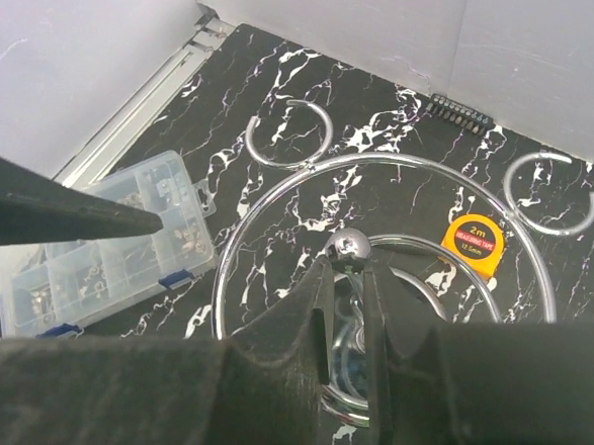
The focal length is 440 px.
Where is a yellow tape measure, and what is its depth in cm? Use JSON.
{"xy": [475, 235], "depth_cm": 43.0}
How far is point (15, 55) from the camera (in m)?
0.47
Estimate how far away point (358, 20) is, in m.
0.49
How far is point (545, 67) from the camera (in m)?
0.41
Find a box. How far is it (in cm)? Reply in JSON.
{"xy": [72, 280], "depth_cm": 41.7}
